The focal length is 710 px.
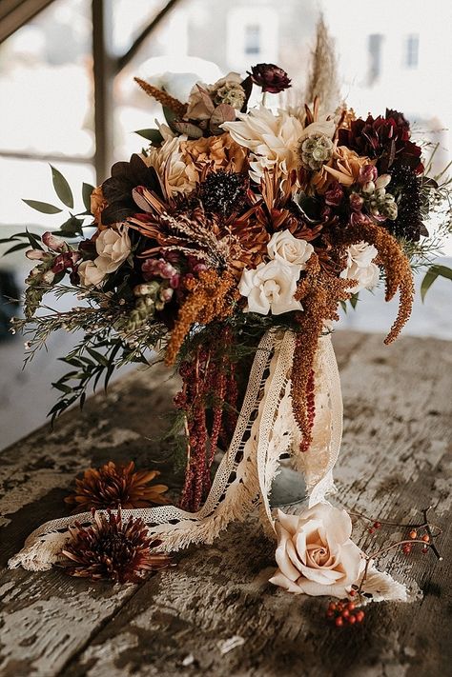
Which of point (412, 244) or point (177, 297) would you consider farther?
point (412, 244)

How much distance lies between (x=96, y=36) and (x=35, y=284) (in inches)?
144

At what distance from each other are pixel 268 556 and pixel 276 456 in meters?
0.14

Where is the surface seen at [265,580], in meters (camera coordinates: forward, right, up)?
(0.90, 0.05, -0.31)

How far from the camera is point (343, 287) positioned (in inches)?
36.1

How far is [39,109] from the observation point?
6445mm

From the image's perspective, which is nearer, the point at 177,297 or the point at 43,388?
the point at 177,297

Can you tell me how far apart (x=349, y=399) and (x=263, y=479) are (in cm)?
61

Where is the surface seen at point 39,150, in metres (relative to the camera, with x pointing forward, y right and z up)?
(6.66, -1.76, 1.77)

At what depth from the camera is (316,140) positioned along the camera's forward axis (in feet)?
2.97

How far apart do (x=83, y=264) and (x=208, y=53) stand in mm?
6467

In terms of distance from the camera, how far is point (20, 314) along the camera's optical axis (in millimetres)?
3705

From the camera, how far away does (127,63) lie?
416 centimetres

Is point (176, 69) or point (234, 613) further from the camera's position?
point (176, 69)

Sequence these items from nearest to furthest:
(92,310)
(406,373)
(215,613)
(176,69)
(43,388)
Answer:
(215,613)
(92,310)
(406,373)
(43,388)
(176,69)

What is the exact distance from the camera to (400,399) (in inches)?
61.7

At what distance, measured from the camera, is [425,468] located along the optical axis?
1.23 metres

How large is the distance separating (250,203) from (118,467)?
0.51m

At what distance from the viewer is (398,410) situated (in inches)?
59.1

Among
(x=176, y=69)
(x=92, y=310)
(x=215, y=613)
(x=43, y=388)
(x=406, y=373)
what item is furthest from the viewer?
(x=176, y=69)

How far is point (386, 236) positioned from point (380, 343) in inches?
44.4

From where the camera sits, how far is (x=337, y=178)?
3.02ft

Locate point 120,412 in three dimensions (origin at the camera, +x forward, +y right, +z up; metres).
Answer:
(1.46, -0.22, -0.15)
